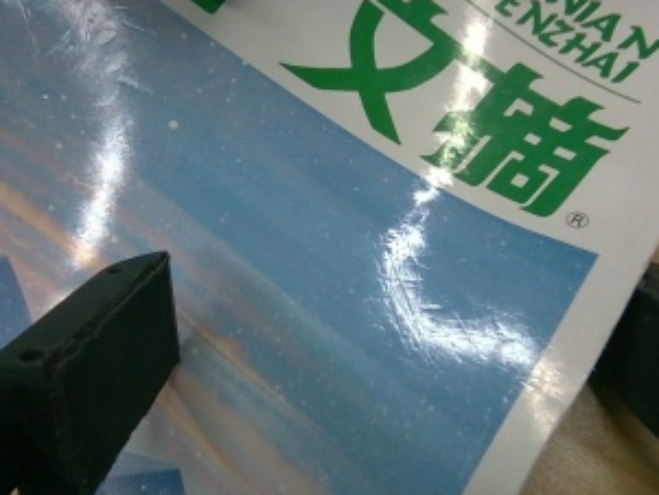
The distance between the lens and the spot at pixel [329, 14] is 12.0 centimetres.
The distance from the camera to the spot at pixel [325, 419] is 8.7 centimetres.
Out of the spot at pixel [349, 88] and the spot at pixel [90, 456], the one further from the camera is the spot at pixel [349, 88].
